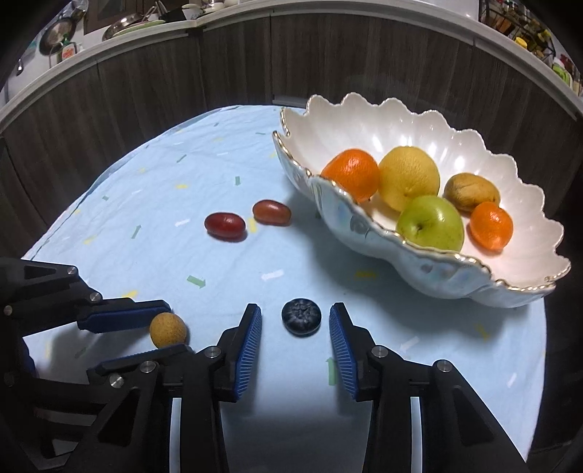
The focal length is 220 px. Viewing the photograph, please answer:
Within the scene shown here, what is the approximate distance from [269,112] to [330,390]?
0.406m

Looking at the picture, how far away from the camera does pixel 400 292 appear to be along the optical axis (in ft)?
0.446

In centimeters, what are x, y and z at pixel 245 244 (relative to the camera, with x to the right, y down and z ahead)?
(-3.6, -0.5, 16.2)

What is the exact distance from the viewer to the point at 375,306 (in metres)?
0.131

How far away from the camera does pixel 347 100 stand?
22.1cm

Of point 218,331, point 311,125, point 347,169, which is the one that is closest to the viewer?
point 218,331

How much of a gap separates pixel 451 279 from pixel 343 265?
0.080m

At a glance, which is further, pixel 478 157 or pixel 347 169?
pixel 478 157

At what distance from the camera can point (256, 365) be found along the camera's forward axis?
10.9cm

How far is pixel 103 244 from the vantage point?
15.6 centimetres

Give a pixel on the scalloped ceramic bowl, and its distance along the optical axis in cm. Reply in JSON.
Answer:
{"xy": [430, 277], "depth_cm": 8.7}

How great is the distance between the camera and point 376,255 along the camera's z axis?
11.3 centimetres

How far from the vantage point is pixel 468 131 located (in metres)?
0.202

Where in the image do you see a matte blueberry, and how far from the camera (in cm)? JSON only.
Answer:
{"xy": [301, 317], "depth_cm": 11.7}

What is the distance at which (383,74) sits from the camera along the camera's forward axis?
0.426 m

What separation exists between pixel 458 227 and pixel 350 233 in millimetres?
70

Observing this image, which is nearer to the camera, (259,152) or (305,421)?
(305,421)

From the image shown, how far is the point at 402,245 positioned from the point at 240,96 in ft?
2.953

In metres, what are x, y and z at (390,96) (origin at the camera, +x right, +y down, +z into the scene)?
(0.259, -0.423, 0.465)
